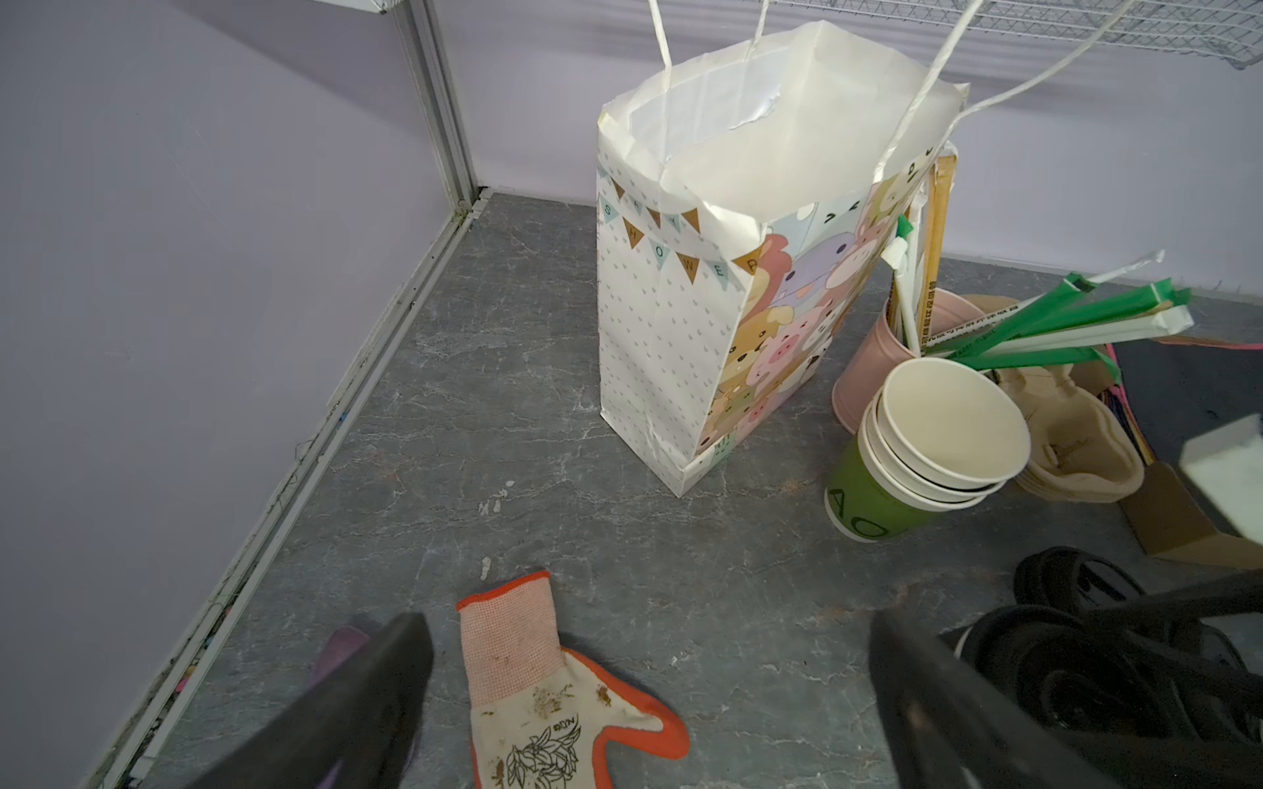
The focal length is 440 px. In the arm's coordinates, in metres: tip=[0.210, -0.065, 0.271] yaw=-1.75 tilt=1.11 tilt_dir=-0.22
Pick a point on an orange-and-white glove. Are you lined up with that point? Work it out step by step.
Orange-and-white glove: at (540, 697)
Going straight down, the gripper lands at: (610, 709)
Gap right in the picture ≈ -0.047 m
Gap up in the picture ≈ 0.007 m
Picture right, in the arm's axes = (cos(yaw), sin(yaw)) = (cos(-1.75), sin(-1.75)) = (-0.178, -0.984)
Picture up, in the arm's axes = (-sin(yaw), cos(yaw)) = (0.984, -0.178)
Move = gap right · picture right + gap up · picture up = -0.047 · (-0.178, -0.984) + 0.007 · (0.984, -0.178) = (0.015, 0.045) m
Target = tip + move = (0.210, -0.065) + (0.015, 0.045) = (0.225, -0.020) m
Length of the move = √(0.015² + 0.045²) = 0.047 m
Lined up (within 0.02 m)? 0.047 ≥ 0.02, so no
